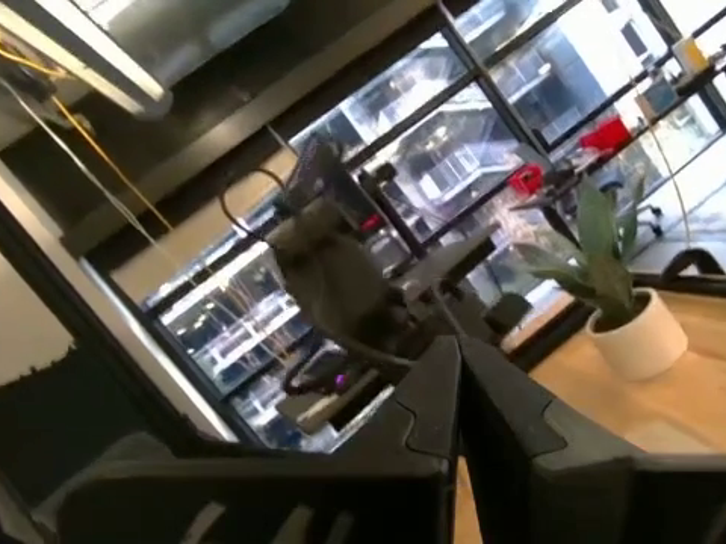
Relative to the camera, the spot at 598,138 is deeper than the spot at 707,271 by 1.9 metres.
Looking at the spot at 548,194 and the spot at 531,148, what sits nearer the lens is the spot at 548,194.
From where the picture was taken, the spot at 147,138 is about 3.3 metres away.
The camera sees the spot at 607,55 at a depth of 3.3 metres.
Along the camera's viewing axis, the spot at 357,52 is 3.3 metres out.
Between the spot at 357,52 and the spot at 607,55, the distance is 1.8 metres.
